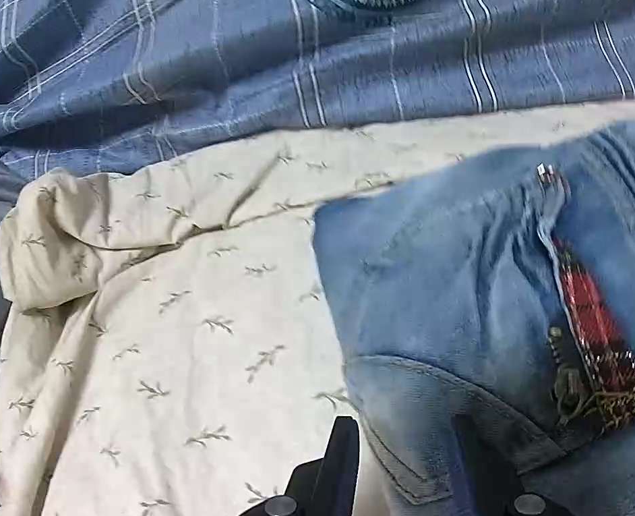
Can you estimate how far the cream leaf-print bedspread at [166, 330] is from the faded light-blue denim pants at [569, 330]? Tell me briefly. Just about 239 mm.
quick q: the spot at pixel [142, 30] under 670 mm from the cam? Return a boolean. true
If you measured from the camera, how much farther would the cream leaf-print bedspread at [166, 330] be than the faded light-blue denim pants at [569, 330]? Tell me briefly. Estimated 150 mm.
